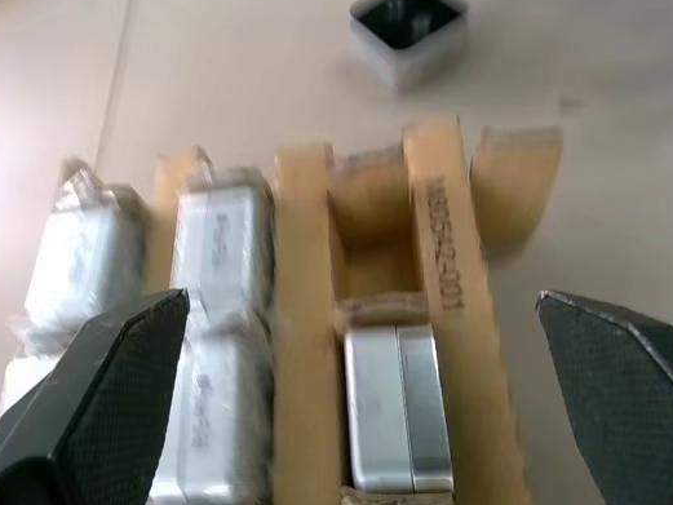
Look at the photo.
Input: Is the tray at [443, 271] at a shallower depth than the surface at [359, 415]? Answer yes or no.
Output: no
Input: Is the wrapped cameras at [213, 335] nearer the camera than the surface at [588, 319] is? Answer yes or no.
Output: no
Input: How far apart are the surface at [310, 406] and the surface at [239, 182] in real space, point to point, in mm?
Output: 69
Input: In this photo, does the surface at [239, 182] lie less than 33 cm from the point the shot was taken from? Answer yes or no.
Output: yes
